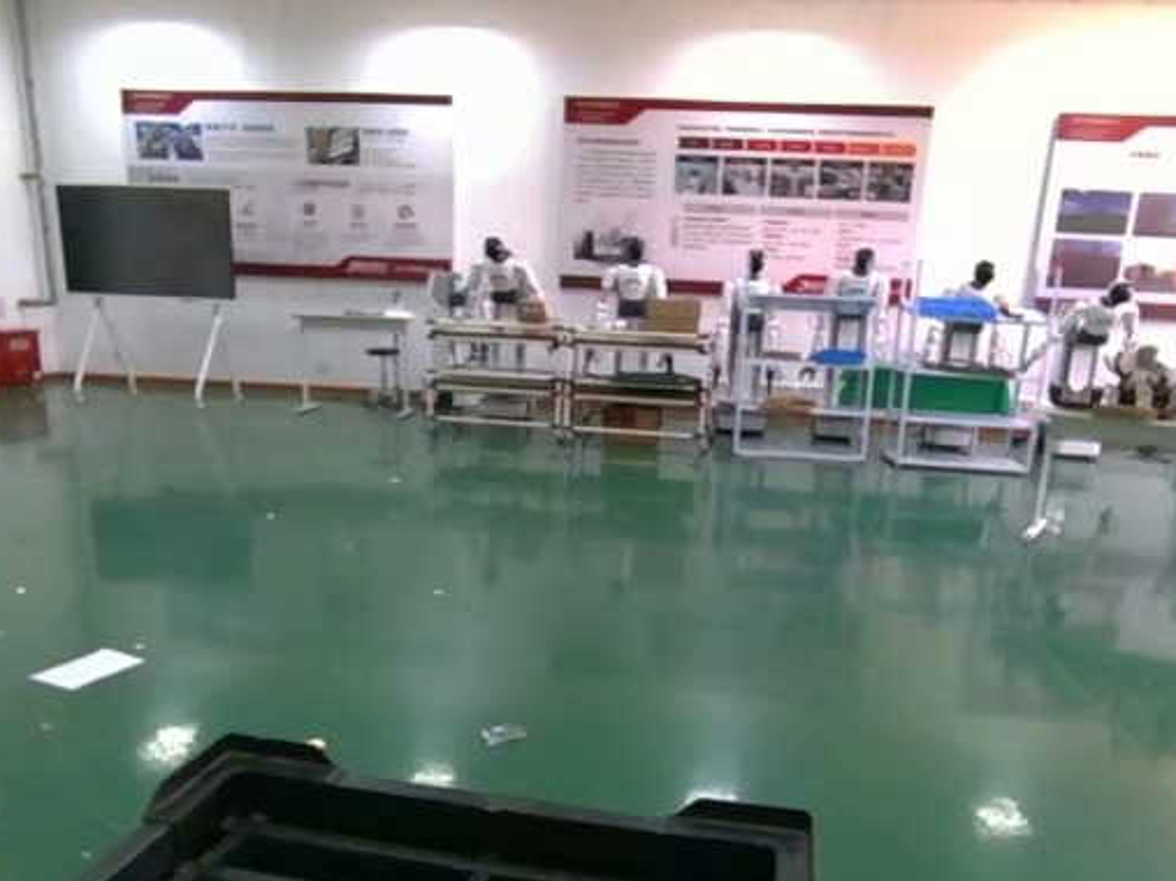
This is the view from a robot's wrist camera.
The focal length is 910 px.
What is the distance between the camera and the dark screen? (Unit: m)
approximately 7.65 m

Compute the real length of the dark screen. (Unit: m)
approximately 1.51 m

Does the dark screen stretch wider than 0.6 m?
yep

